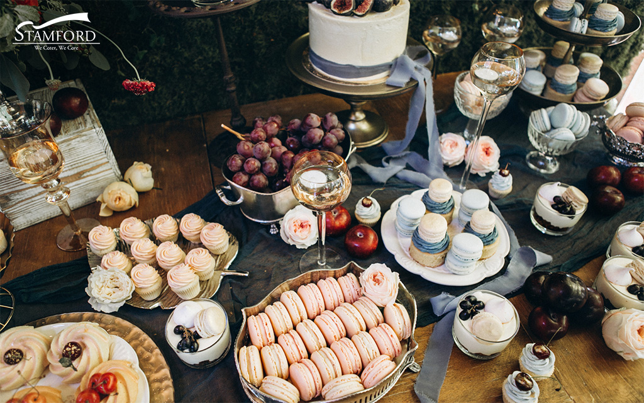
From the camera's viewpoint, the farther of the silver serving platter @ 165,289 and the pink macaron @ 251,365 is the silver serving platter.
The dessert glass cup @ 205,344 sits 562 mm from the camera.
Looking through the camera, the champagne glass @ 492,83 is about 682 mm away.
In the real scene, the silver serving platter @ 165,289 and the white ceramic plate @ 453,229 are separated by 387 mm, point to point.
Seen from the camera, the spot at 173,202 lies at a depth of 789 mm.
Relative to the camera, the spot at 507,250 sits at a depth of 684 mm.
